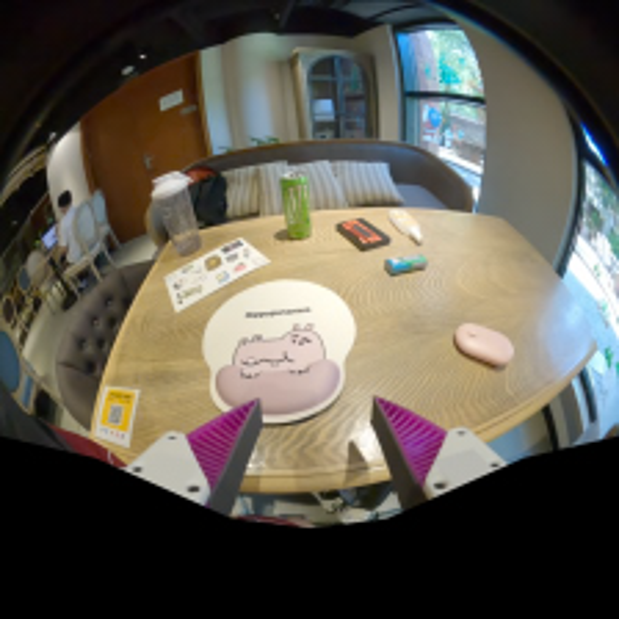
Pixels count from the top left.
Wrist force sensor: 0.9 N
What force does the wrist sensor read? The wrist sensor reads 0.9 N.
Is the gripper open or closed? It's open.
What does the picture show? A gripper faces a wooden table holding a cartoon mouse pad and various small items, with a cushioned sofa behind it in a café-like room.
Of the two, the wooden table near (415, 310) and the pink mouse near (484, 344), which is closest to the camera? the pink mouse
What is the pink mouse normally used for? Moving a computer's cursor.
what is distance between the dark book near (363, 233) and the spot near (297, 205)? 15.6 cm
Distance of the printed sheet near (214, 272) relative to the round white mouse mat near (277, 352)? 25.7 cm
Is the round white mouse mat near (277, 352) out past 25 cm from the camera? yes
